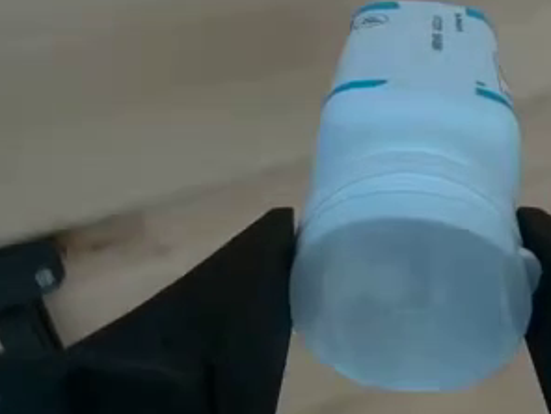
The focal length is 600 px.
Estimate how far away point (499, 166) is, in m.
0.102
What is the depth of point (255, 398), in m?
0.078
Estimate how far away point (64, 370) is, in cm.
3.6
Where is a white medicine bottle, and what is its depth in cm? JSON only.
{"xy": [410, 133], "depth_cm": 10.1}
